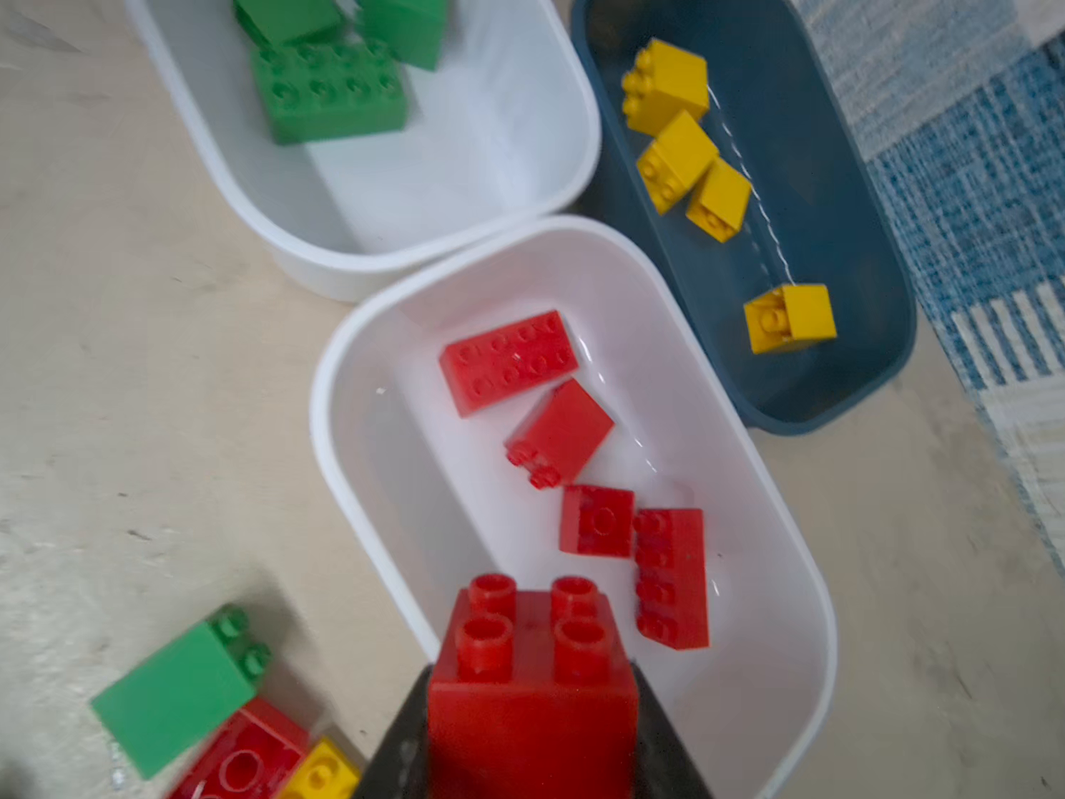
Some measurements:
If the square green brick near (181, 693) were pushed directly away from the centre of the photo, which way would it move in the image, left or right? left
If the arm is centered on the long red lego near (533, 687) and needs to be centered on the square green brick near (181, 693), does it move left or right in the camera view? left
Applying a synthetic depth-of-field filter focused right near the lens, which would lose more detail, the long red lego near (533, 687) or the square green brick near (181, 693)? the square green brick
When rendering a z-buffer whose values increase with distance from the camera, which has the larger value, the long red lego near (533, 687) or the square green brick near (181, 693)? the square green brick
